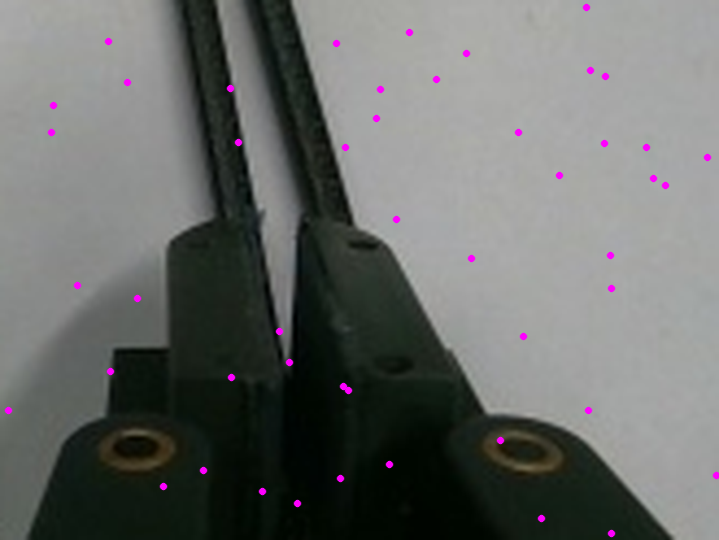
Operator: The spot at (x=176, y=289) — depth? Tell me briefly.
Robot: Close to 8.5 centimeters.
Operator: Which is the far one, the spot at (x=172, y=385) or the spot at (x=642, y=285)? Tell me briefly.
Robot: The spot at (x=642, y=285), by depth.
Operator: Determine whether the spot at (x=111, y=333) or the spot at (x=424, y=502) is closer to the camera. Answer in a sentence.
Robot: The nearer one is the spot at (x=424, y=502).
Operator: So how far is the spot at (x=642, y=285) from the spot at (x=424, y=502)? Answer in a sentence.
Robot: It comes to 6.4 centimeters.
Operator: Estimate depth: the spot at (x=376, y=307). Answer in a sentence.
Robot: That's 8.3 centimeters.
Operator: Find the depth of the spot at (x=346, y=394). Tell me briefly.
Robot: Depth: 7.5 centimeters.
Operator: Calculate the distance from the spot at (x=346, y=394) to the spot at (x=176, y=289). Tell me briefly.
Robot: About 2.0 centimeters apart.
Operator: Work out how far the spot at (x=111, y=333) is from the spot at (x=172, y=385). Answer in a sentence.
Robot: I get 3.7 centimeters.
